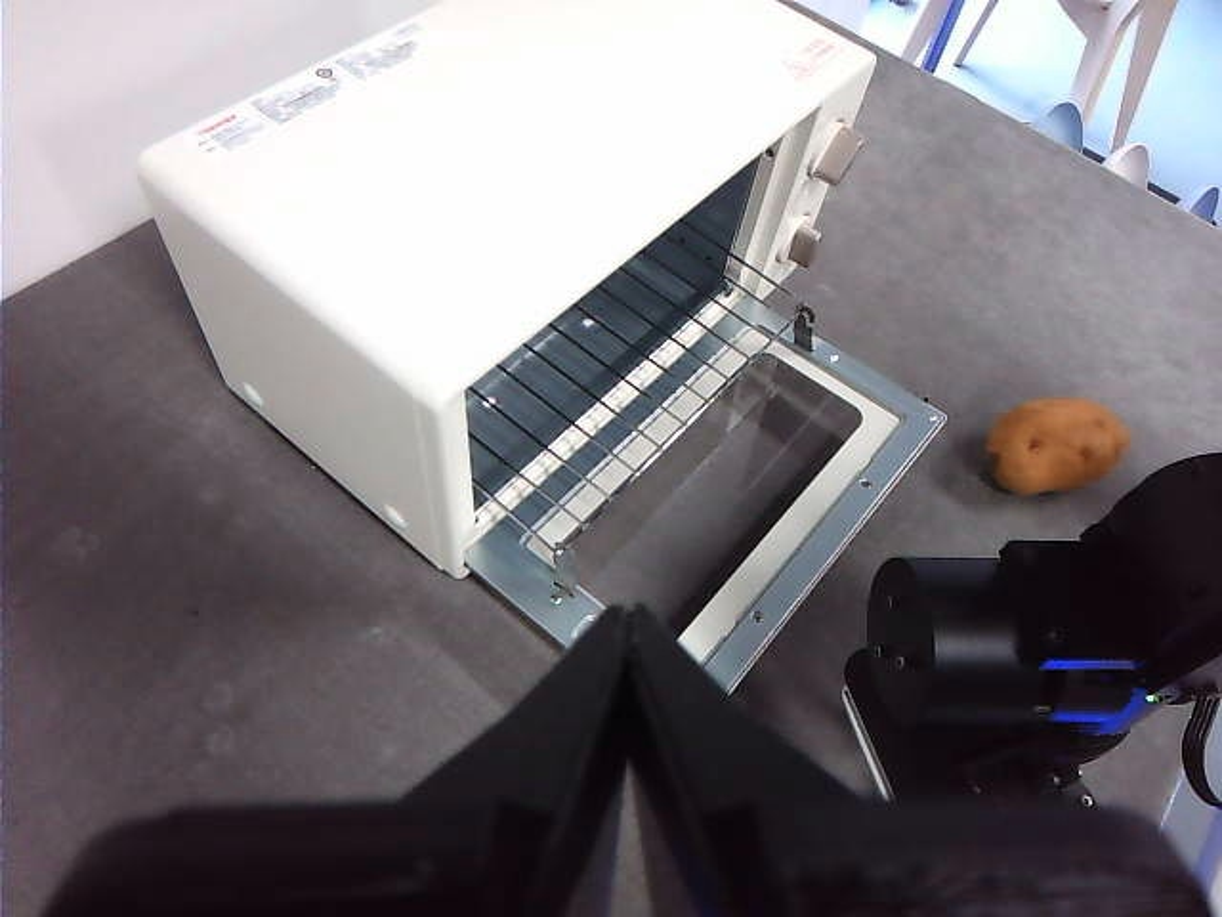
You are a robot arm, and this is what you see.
Distance (the oven door at pixel (764, 478), the potato at pixel (1053, 442)) = 7.3 inches
the potato width across = 2.4 inches
sensor-to-oven door distance = 23.3 inches
the potato depth from viewpoint = 22.3 inches
